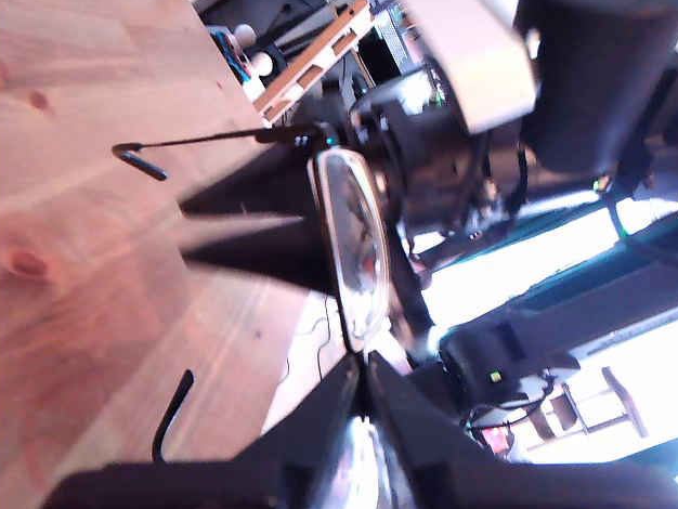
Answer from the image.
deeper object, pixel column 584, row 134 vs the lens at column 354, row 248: pixel column 584, row 134
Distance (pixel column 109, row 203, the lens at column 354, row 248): 19.7 cm
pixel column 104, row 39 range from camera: 34.9 cm
